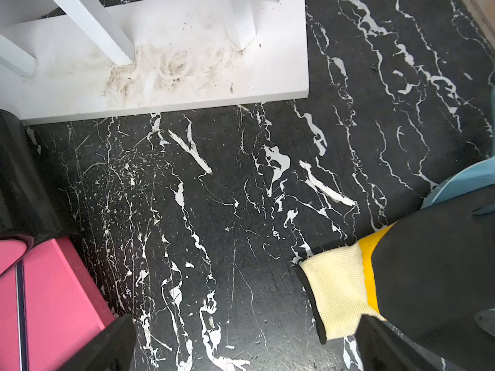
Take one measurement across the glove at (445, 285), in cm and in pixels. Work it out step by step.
Actual size ≈ 13.5 cm
Endpoints: (429, 348), (469, 192)
Size in pixels = √((469 − 429)² + (348 − 192)²) = 161 px
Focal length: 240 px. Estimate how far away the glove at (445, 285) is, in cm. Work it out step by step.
Distance = focal length × actual size / size in pixels = 240 × 13.5 / 161 = 20.1 cm
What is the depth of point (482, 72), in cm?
25.5
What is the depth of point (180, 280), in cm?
27.9
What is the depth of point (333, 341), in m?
0.244
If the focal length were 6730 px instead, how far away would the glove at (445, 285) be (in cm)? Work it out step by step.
Distance = focal length × actual size / size in pixels = 6730 × 13.5 / 161 = 564.3 cm
